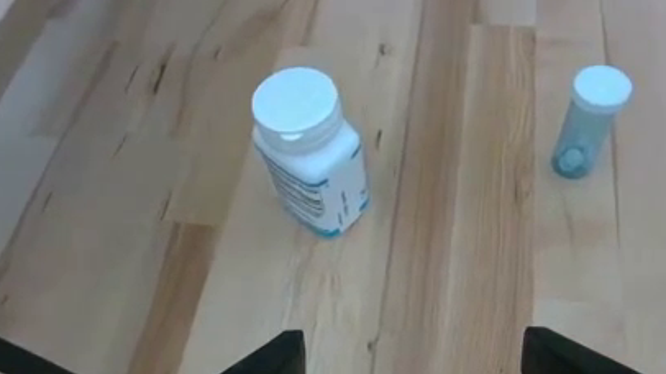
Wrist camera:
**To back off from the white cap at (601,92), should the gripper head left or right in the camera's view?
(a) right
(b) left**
b

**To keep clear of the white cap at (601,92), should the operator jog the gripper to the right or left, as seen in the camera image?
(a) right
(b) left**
b

